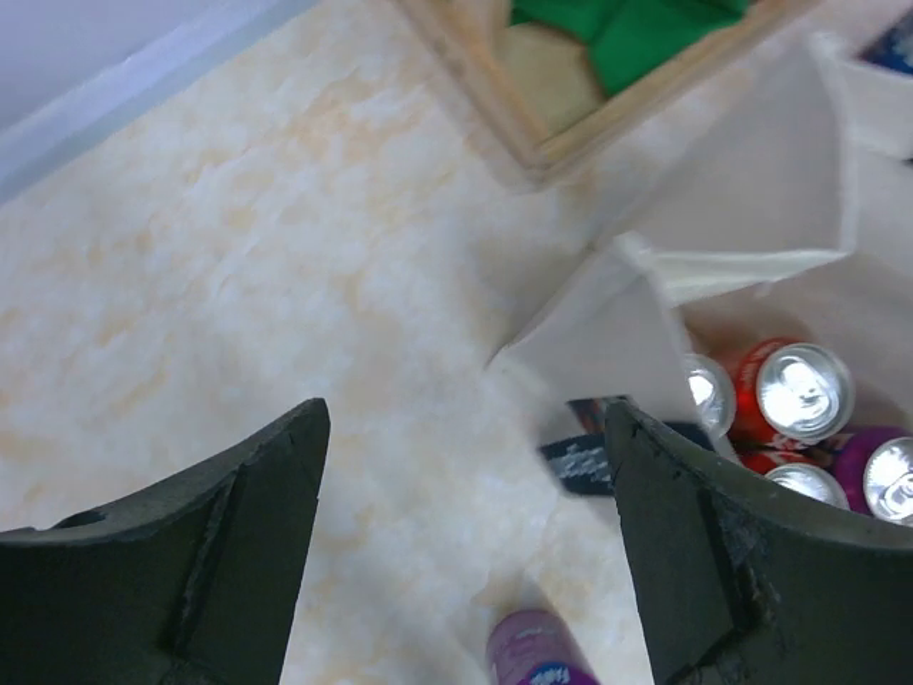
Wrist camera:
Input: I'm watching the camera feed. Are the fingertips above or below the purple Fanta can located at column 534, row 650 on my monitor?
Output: above
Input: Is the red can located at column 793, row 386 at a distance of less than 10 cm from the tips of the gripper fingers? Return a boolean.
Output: false
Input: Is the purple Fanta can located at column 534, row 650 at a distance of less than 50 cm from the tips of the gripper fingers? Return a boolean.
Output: true
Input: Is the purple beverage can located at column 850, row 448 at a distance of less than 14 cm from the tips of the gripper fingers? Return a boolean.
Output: false
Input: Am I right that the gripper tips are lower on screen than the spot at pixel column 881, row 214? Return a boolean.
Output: true
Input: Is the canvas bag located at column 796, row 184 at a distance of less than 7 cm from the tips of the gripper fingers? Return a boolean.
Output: false
